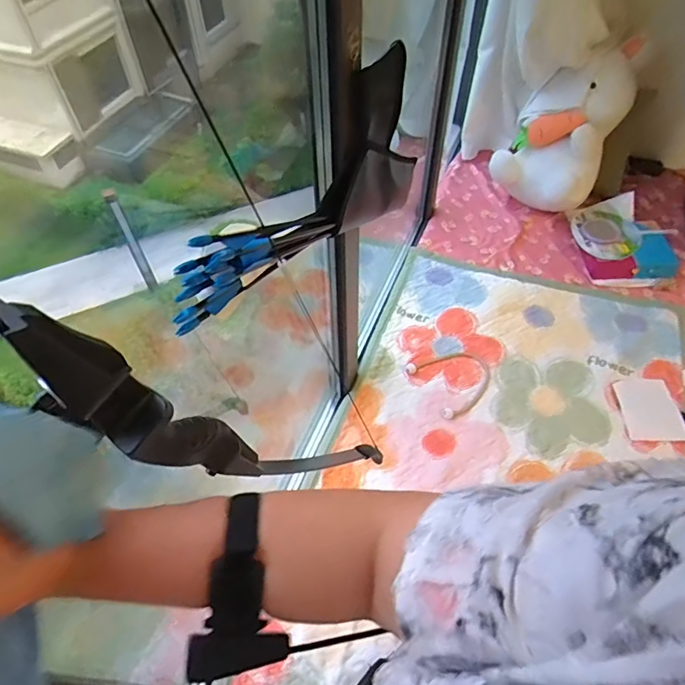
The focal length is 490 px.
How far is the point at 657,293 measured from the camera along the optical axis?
4.918 ft

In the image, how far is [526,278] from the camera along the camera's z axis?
4.982 ft

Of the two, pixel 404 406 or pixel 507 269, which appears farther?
pixel 507 269

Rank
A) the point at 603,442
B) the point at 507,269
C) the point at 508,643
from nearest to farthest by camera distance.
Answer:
the point at 508,643 < the point at 603,442 < the point at 507,269

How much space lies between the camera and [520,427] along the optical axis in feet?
3.941

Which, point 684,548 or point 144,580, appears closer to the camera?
point 684,548

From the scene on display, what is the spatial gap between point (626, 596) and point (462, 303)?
1318 millimetres

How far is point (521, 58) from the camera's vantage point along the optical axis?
1.485 metres

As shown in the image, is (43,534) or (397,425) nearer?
(43,534)

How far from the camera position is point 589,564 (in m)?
0.194

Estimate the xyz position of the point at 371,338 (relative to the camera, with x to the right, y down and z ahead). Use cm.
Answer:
(8.0, -1.1, 135.2)

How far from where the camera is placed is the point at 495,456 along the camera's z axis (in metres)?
1.143

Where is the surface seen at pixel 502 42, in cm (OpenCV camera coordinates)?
(49.6, -93.1, 151.5)

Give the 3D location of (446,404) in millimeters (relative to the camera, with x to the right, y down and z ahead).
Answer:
(260, 154, 1224)

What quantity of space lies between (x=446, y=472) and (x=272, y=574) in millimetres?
830

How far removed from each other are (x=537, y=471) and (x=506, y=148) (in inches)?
43.74

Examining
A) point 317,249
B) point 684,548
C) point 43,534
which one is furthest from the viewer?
point 317,249

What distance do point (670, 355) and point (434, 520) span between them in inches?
55.10

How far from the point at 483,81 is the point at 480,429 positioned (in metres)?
1.204

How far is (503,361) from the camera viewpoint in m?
1.311

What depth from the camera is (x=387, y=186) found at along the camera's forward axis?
0.850 metres

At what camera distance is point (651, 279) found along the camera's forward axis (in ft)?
4.941

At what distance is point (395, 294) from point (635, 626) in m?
1.303
